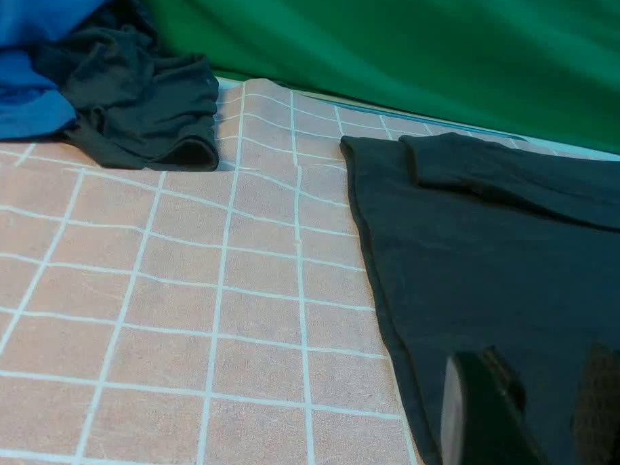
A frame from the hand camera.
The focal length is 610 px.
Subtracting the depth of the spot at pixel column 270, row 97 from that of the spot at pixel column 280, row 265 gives -22 cm.
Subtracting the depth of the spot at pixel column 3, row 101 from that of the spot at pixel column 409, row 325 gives -10 cm.
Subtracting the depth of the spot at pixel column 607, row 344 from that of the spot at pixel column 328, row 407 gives -9 cm.
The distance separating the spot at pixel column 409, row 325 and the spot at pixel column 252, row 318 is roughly 9 cm.
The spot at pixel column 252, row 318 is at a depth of 34 cm.
